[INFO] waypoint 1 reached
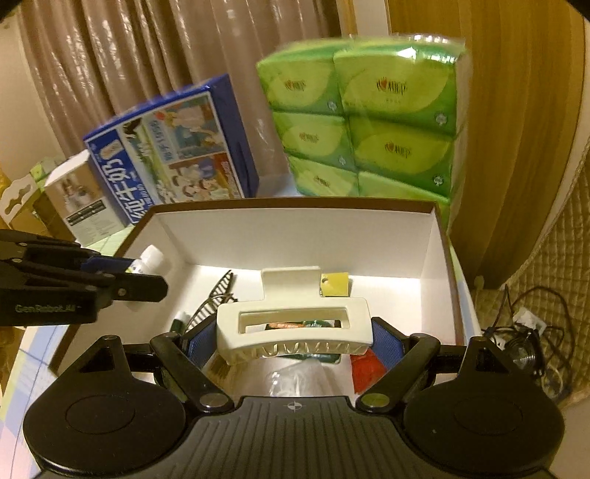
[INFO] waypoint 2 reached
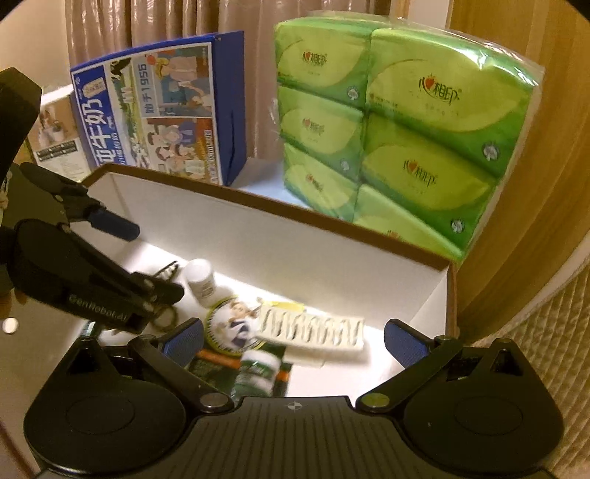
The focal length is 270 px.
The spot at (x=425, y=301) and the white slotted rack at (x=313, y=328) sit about 9 centimetres from each other.
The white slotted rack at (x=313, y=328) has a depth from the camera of 21 centimetres.
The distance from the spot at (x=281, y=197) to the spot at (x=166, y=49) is 26 centimetres.
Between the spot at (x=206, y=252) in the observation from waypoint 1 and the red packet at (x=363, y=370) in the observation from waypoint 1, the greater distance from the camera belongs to the spot at (x=206, y=252) in the observation from waypoint 1.
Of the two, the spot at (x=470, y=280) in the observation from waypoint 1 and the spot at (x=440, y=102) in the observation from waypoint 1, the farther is the spot at (x=470, y=280) in the observation from waypoint 1.
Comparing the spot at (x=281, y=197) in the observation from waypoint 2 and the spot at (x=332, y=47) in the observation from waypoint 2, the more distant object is the spot at (x=281, y=197) in the observation from waypoint 2.
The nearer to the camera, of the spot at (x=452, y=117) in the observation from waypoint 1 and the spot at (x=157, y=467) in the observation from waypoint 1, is the spot at (x=157, y=467) in the observation from waypoint 1.
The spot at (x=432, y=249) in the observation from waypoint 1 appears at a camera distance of 25 centimetres.
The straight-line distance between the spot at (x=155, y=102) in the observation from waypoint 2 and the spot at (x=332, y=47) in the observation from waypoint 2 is 24 centimetres.
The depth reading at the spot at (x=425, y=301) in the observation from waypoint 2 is 20 centimetres.
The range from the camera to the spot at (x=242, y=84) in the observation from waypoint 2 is 33 centimetres.
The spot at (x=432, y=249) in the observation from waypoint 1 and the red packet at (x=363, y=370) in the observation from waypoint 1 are 13 centimetres apart.
